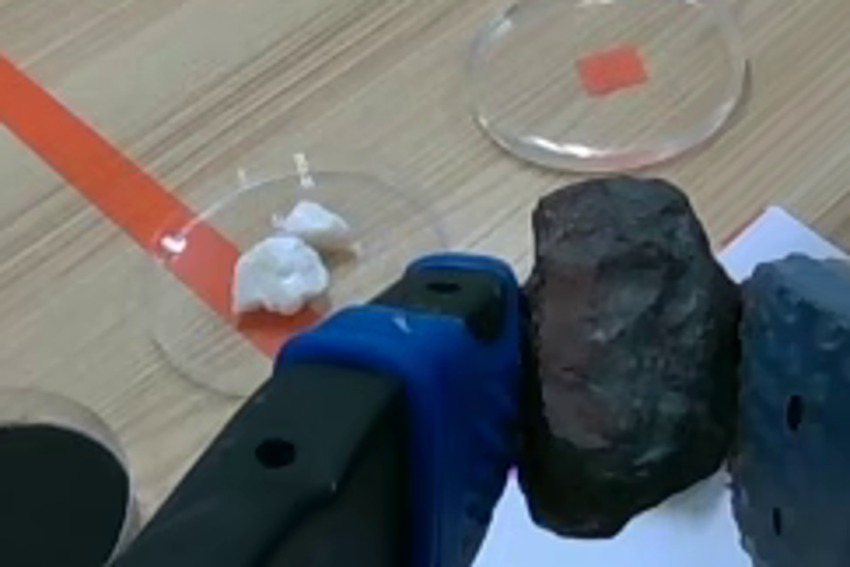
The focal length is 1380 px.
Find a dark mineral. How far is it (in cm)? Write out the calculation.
Position in the image: (627, 299)
Edges: (629, 180), (629, 516)
Size in the image = 516 - 180 = 336 px
Physical size ~ 3.7 cm
Distance from the camera = focal length * physical size / size in the image = 1380 * 3.7 / 336 = 15.2 cm
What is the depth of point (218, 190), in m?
0.44
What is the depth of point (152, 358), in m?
0.39
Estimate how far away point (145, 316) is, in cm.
40.5
